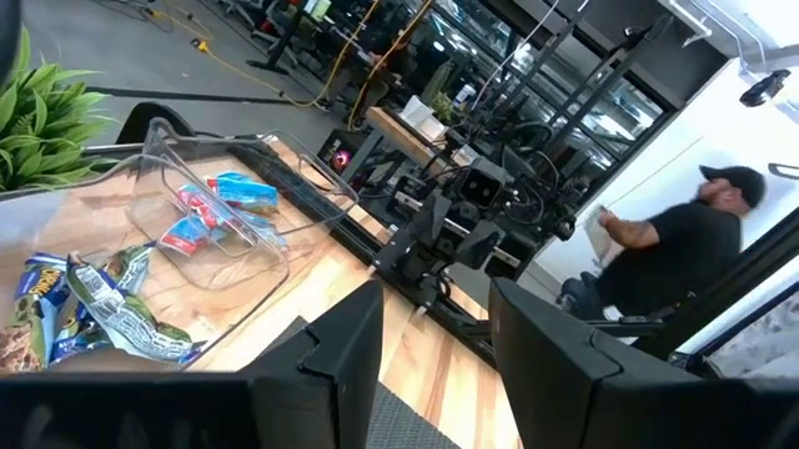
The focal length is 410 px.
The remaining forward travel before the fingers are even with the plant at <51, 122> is 20 cm.
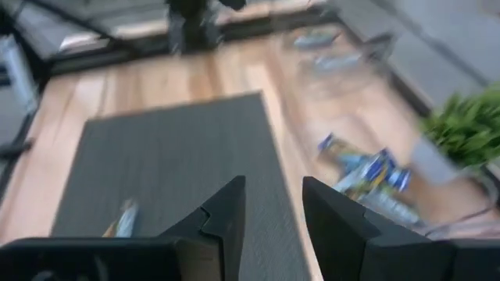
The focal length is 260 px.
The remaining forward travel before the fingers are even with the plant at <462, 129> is 19 cm.
